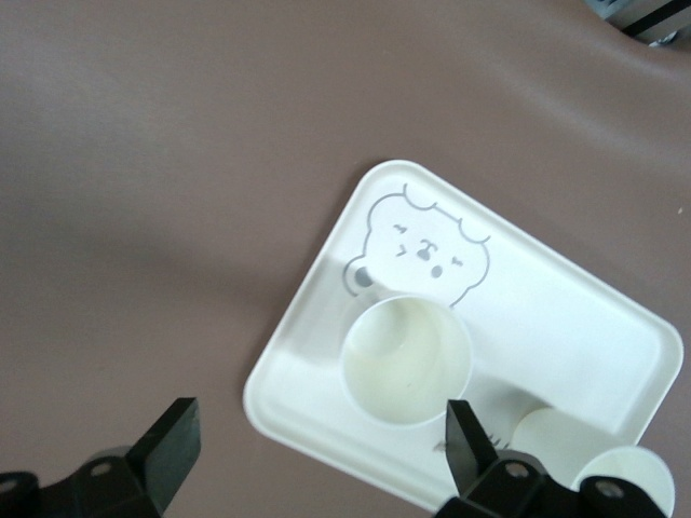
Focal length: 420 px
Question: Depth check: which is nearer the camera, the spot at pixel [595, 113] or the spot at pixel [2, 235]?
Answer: spot at pixel [2, 235]

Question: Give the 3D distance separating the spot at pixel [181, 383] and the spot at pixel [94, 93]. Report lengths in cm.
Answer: 20.6

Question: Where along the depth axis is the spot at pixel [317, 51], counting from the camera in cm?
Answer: 29.0

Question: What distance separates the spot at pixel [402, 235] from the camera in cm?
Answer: 30.5

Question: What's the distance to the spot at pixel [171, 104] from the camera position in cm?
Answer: 28.0

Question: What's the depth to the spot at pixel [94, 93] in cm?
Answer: 27.3

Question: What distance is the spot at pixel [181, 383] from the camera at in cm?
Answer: 29.8

